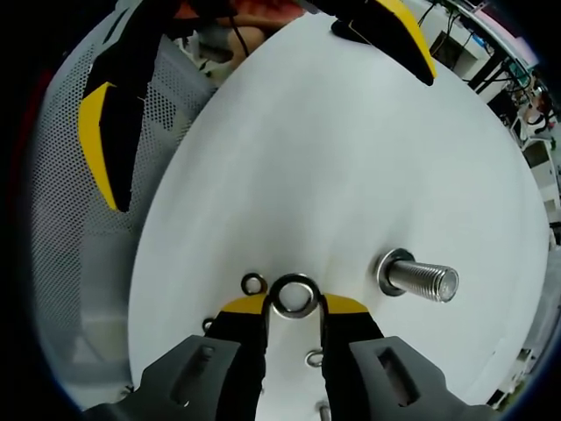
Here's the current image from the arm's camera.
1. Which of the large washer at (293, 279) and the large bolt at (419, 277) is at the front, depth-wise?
The large bolt is closest.
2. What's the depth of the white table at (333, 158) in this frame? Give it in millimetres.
Estimated at 140 mm.
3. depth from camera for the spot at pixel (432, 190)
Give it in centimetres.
It's roughly 13.5 cm from the lens.
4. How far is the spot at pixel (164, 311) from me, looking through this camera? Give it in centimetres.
12.5 cm or so.
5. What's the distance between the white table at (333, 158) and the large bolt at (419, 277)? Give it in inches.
Approximately 4.2 in.
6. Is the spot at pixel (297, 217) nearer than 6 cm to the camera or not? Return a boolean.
false
